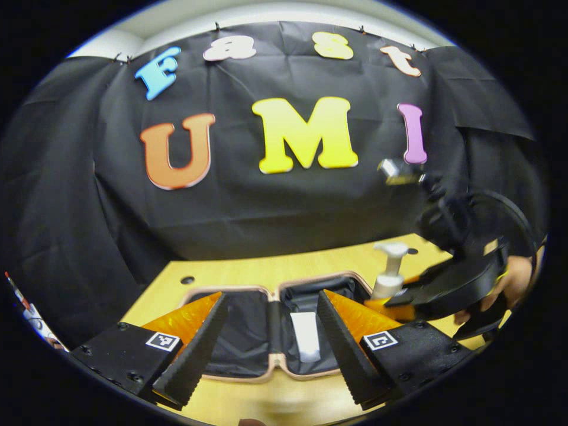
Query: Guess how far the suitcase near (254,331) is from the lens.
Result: The range from the camera to the suitcase near (254,331) is 0.305m.
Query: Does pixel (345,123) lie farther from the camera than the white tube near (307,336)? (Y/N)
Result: Y.
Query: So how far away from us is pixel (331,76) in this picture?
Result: Pixel (331,76) appears at a camera distance of 0.528m.
